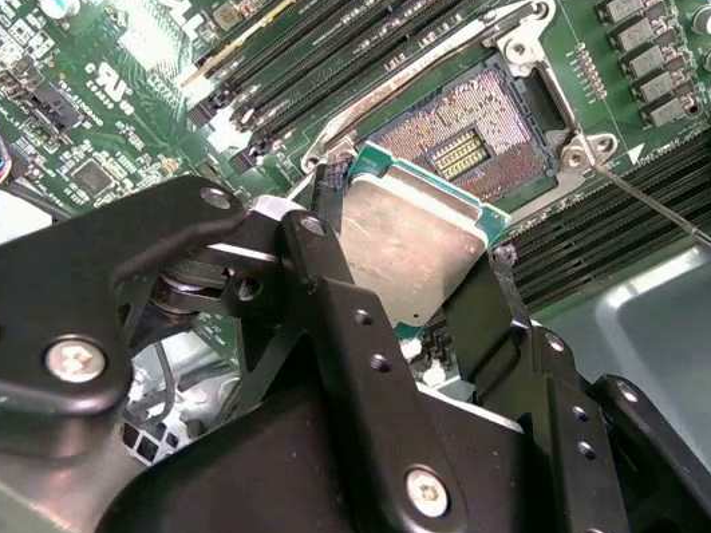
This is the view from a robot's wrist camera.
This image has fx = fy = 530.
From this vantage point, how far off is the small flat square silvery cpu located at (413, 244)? ~14.6 centimetres
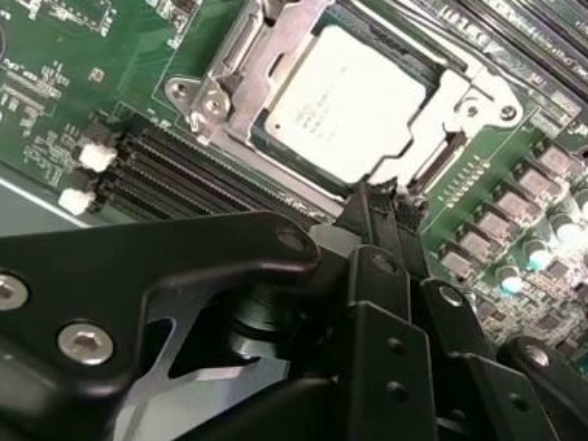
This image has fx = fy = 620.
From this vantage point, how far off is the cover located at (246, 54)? ~19.4 centimetres
